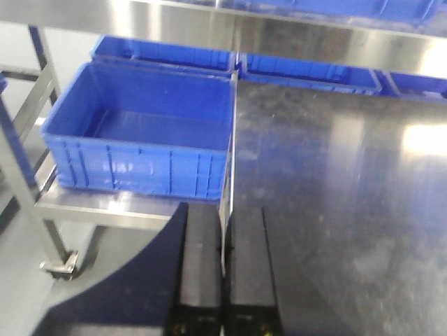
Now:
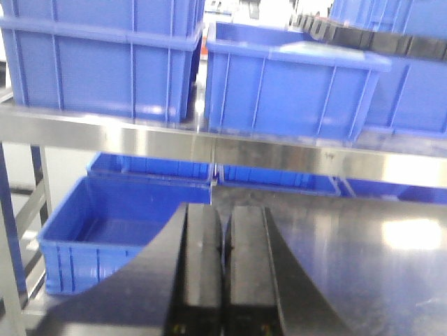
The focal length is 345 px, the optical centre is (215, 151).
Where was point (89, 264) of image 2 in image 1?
[100, 160]
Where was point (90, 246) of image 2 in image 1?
[99, 142]
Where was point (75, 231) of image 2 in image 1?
[84, 123]
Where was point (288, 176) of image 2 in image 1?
[319, 68]
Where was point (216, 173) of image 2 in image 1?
[238, 63]
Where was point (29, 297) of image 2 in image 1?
[41, 190]
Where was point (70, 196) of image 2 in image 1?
[74, 85]
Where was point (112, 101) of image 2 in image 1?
out of view
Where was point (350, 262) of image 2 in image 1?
[408, 183]
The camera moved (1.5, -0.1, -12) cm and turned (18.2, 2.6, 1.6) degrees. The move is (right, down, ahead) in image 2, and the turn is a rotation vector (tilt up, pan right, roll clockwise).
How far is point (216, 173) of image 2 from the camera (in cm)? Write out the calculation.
Same point in image 1: (238, 63)
Lens distortion: small
Corrected for the turn = (238, 63) rotated by (-18.2, -2.6, -1.6) degrees = (221, 174)
Shift in x = 221 - 216 = 5 px, too small to triangulate
Depth by eye: about 128.7 cm
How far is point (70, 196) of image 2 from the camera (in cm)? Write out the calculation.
Same point in image 1: (74, 85)
Lens distortion: small
Corrected for the turn = (74, 85) rotated by (-18.2, -2.6, -1.6) degrees = (56, 200)
Shift in x = 56 - 70 = -14 px
Pixels from centre = 56 - 215 = -159 px
Depth = (focal length * move right - pixels from centre * move ahead) / shift = (345 * 1.5 - (-159) * (-12)) / (-14) = (517.5 - 1908) / (-14) = -1390.5 / (-14) = 99.3 cm
